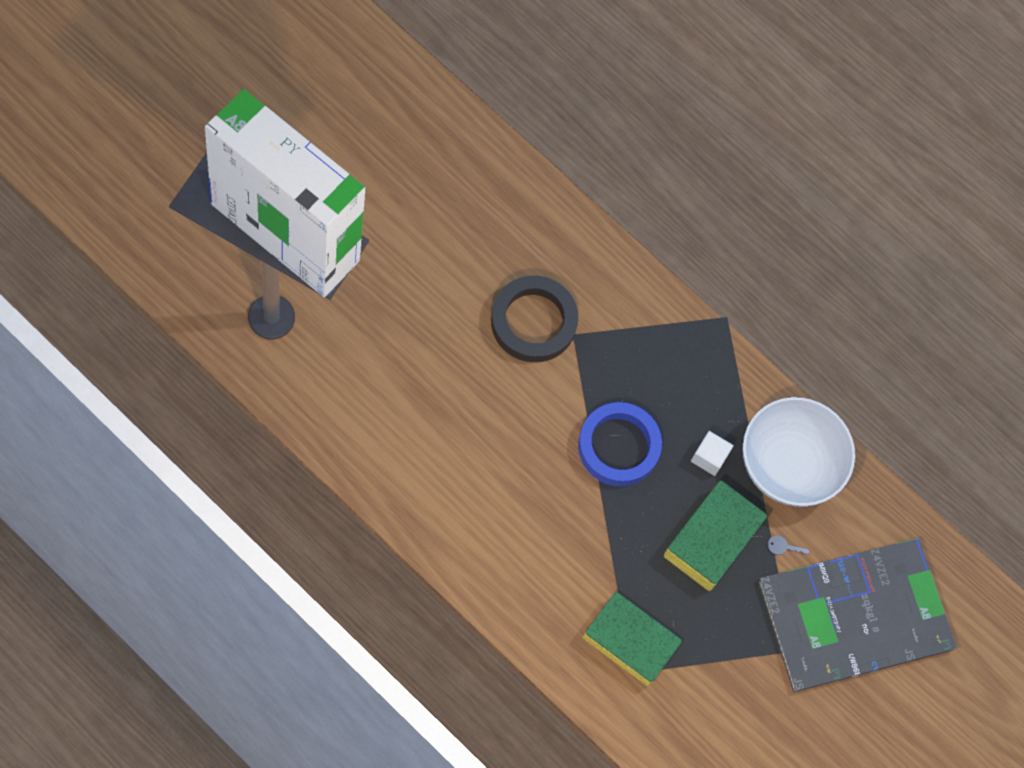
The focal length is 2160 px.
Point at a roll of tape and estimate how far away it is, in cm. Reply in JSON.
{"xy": [549, 293], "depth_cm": 279.4}
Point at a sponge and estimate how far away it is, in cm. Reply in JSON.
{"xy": [632, 639], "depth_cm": 264.1}
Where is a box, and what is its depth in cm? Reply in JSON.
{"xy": [284, 192], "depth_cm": 227.6}
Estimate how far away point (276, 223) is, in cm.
237.2
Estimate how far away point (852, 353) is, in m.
3.724
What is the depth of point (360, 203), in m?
2.312
